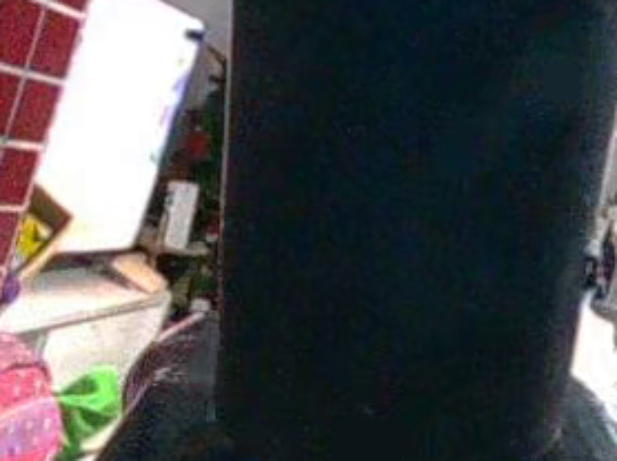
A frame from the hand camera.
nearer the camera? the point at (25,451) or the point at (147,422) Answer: the point at (147,422)
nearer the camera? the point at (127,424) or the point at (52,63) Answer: the point at (127,424)
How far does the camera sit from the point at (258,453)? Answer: approx. 0.059 metres
